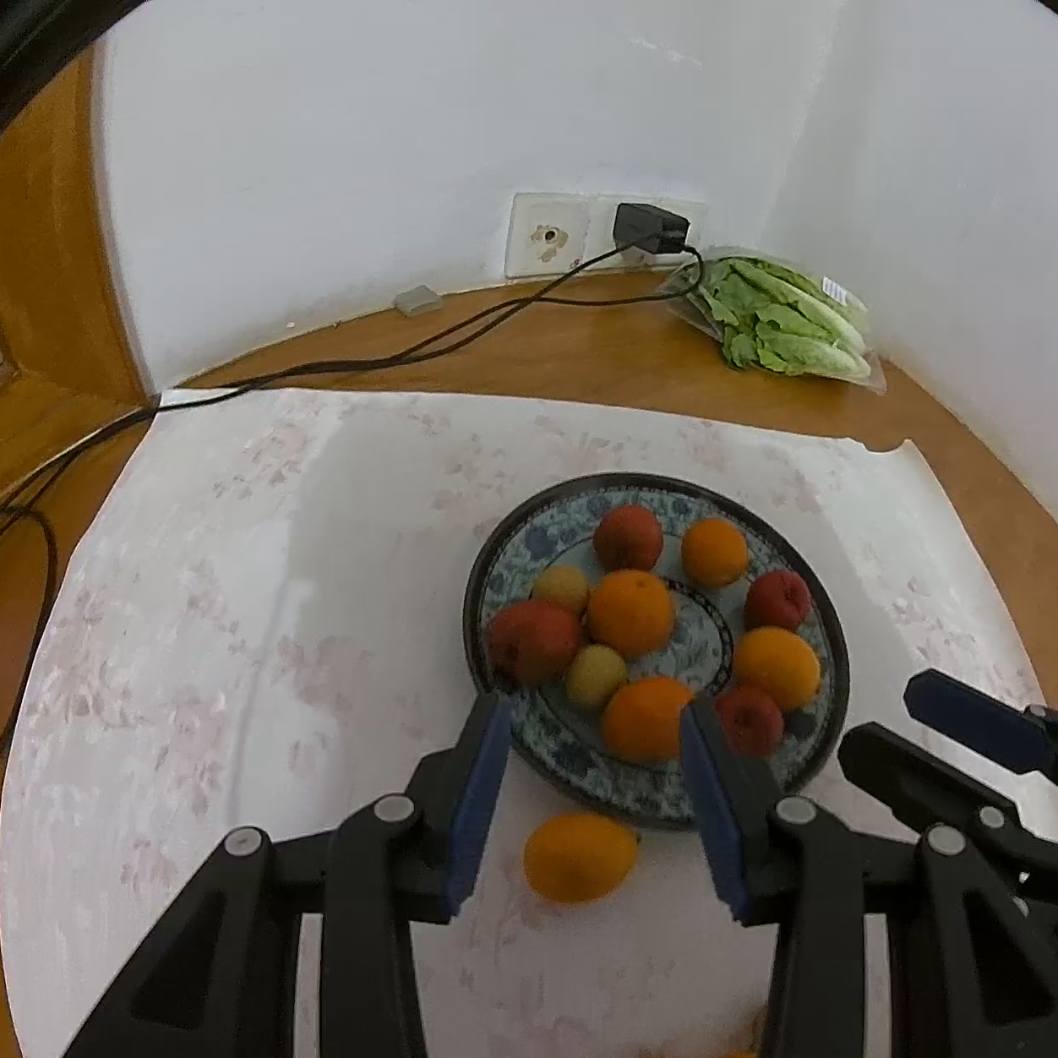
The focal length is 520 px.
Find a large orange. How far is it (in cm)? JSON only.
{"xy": [632, 615], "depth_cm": 19.8}
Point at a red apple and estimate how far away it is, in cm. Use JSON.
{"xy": [777, 597], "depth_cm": 22.1}
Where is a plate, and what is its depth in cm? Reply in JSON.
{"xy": [557, 738], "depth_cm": 18.6}
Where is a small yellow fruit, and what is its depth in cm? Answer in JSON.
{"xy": [575, 856], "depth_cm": 14.5}
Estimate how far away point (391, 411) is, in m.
0.293
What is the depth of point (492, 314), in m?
0.389
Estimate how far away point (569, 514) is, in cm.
24.9
